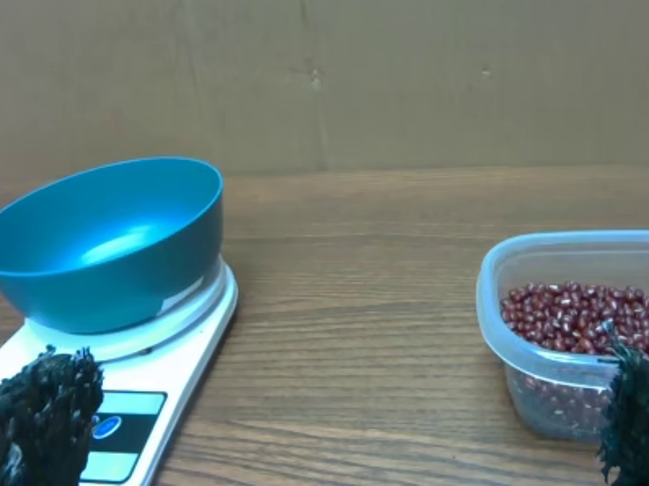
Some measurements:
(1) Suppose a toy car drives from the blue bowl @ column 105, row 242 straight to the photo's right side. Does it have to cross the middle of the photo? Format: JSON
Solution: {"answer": "yes"}
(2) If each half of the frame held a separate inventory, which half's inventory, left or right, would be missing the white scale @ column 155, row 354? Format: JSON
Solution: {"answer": "right"}
